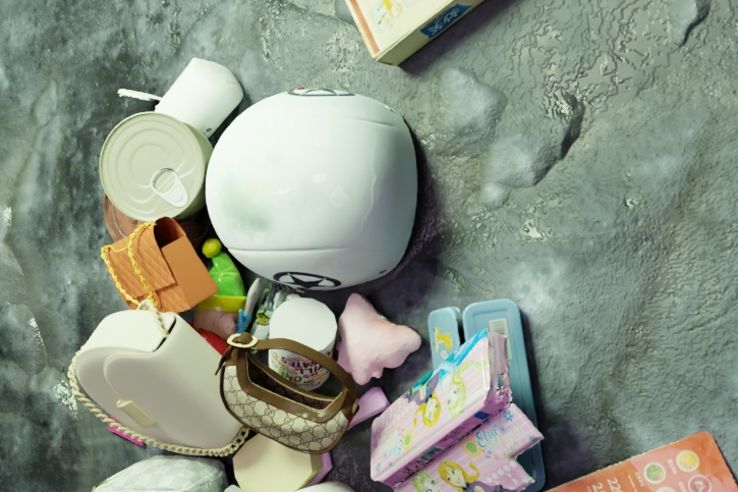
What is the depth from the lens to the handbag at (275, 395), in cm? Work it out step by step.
Opposite edges: (219, 363), (350, 424)
Physical size across the view ≈ 16.1 cm
Size in the image = √((350 − 219)² + (424 − 363)²) = 145 px
Focal length ≈ 930 px
Depth = focal length × physical size / size in the image = 930 × 16.1 / 145 = 103.3 cm
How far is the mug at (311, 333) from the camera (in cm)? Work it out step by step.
Opposite edges: (302, 296), (302, 389)
Physical size across the view ≈ 10.8 cm
Size in the image = 389 − 296 = 93 px
Depth = focal length × physical size / size in the image = 930 × 10.8 / 93 = 108.0 cm
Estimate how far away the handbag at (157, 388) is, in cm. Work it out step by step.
Opposite edges: (95, 329), (241, 445)
Physical size across the view ≈ 23.1 cm
Size in the image = √((241 − 95)² + (445 − 329)²) = 186 px
Depth = focal length × physical size / size in the image = 930 × 23.1 / 186 = 115.5 cm
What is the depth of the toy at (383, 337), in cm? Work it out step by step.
Opposite edges: (346, 302), (418, 349)
Physical size across the view ≈ 9.8 cm
Size in the image = √((418 − 346)² + (349 − 302)²) = 86 px
Depth = focal length × physical size / size in the image = 930 × 9.8 / 86 = 106.0 cm
